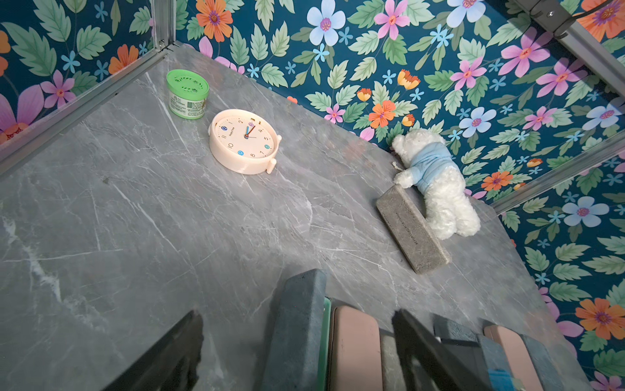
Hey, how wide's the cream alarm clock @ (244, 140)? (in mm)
120mm
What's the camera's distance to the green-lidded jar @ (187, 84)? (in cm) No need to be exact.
39cm
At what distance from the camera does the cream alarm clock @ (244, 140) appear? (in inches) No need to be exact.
16in
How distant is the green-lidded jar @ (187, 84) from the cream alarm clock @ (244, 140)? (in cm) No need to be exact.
13cm
